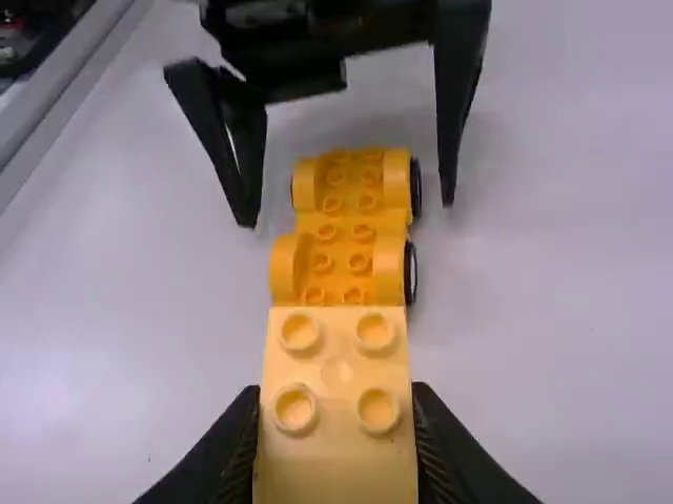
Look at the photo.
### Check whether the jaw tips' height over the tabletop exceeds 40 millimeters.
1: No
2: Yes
2

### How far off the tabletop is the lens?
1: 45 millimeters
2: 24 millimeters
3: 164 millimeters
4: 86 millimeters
3

